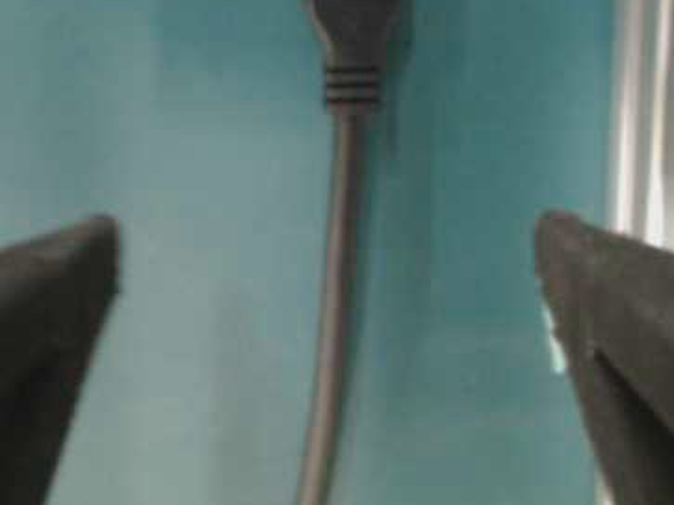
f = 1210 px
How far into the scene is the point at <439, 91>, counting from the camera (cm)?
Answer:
20.5
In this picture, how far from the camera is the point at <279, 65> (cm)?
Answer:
20.3
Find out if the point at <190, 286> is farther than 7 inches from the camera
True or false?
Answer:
true
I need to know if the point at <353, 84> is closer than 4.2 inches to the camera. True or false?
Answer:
false
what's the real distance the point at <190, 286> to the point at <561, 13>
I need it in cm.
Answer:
8.1
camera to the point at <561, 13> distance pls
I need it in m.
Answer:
0.200
